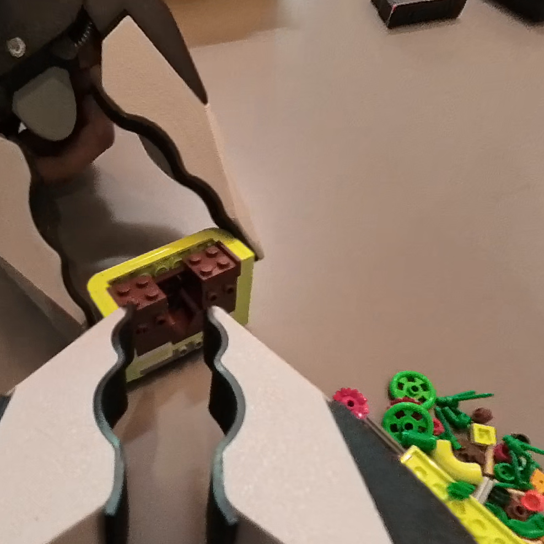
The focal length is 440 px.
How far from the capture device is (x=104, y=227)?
235mm

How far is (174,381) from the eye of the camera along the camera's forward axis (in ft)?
0.62

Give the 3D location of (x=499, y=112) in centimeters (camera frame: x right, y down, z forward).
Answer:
(13.4, -9.4, 34.0)

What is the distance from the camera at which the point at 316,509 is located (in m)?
0.07

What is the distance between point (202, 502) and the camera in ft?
0.53

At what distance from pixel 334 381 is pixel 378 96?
21.0 centimetres

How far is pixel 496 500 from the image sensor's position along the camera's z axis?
180 mm

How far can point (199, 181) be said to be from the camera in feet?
0.59

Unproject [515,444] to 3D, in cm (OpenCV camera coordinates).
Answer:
(9.3, 7.0, 19.1)

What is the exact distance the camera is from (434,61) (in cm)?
36.8

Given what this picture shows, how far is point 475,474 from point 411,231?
0.13 m

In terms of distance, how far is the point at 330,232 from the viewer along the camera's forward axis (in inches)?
10.15

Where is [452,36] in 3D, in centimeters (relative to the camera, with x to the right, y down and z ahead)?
(11.9, -16.1, 39.0)

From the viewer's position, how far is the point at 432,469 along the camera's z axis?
176mm
